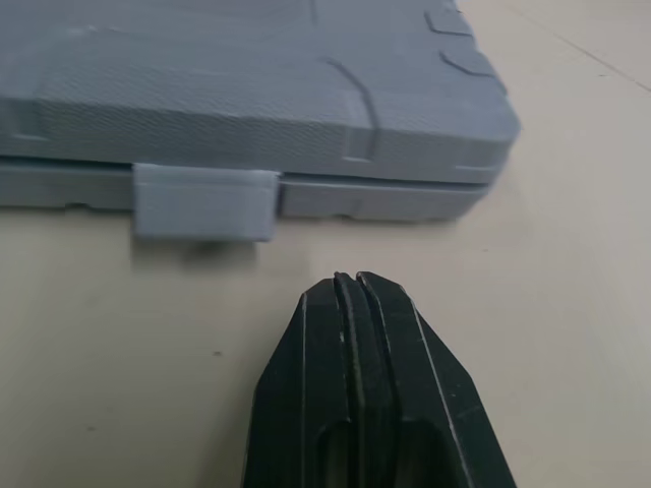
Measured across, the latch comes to 19 millimeters.
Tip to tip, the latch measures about 37 millimeters.
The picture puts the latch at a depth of 107 millimeters.
